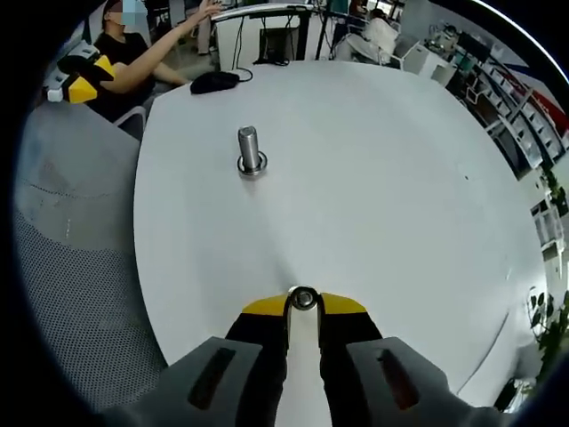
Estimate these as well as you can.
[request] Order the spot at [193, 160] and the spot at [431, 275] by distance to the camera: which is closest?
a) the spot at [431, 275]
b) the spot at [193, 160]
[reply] a
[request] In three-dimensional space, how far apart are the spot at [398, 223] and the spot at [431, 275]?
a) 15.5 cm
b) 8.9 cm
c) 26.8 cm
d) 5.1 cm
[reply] b
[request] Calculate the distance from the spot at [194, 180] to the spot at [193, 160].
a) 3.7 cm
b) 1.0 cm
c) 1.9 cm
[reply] a
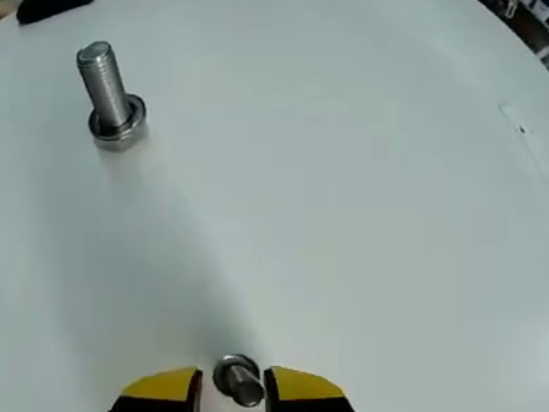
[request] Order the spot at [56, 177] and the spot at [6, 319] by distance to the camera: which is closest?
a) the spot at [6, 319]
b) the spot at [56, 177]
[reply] a
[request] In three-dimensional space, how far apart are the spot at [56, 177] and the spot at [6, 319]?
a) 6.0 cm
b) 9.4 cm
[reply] b
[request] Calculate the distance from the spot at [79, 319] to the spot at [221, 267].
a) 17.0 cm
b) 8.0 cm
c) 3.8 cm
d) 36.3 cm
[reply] b
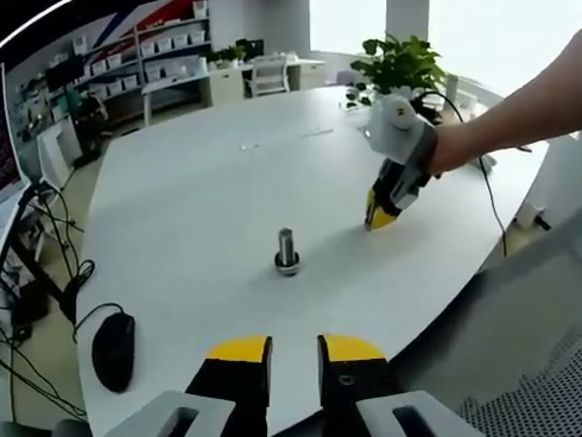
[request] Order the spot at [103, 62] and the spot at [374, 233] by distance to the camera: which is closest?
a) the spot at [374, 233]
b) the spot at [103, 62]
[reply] a
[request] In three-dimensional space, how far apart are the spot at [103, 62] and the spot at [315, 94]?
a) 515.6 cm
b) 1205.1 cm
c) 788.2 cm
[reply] a
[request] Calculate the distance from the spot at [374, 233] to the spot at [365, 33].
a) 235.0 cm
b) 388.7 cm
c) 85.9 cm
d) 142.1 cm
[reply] b
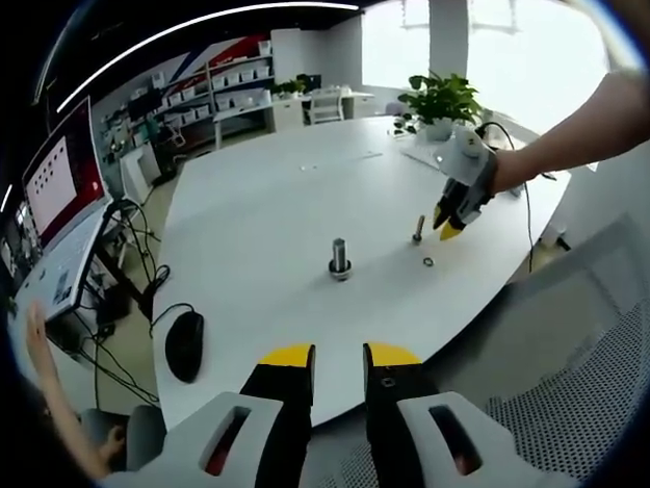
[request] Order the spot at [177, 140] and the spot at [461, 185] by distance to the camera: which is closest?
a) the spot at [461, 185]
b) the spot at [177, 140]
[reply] a
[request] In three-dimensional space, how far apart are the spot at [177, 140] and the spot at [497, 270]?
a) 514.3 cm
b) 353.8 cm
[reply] a
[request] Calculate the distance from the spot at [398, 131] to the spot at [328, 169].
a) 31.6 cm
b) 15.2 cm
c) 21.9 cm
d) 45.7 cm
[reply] d
